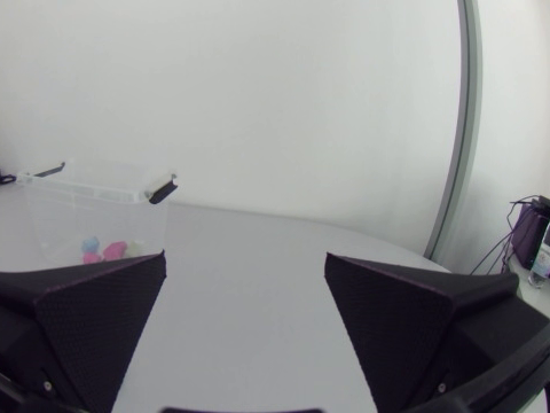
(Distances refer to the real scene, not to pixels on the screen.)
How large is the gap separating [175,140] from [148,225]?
420 mm

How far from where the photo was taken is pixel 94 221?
0.33 m

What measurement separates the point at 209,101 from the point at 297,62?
28.1 cm

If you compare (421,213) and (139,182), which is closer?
(139,182)

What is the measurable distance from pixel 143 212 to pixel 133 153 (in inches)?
18.40

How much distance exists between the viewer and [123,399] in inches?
7.37

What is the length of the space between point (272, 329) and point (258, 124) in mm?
556

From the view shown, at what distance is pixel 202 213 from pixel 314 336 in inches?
19.79

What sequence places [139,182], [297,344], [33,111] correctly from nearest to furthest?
[297,344], [139,182], [33,111]

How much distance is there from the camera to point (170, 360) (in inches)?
10.35

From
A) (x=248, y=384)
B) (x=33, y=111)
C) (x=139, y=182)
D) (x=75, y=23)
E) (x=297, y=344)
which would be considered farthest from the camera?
(x=33, y=111)

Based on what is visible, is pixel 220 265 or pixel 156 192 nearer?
pixel 156 192

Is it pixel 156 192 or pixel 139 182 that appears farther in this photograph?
pixel 139 182

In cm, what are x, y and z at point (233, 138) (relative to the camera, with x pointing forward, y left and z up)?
(72.8, 11.9, 19.7)

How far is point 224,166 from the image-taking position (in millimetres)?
754

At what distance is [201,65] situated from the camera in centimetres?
64.7

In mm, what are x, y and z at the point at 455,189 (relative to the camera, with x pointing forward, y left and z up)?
(592, -499, 38)

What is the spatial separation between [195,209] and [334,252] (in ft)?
1.38

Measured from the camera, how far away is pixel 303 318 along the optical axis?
0.39 metres

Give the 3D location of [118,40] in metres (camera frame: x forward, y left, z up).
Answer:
(0.583, 0.477, 0.518)

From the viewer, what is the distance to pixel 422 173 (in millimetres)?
817

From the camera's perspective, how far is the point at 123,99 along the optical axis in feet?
2.14

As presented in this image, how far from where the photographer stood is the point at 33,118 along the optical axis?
61.9cm
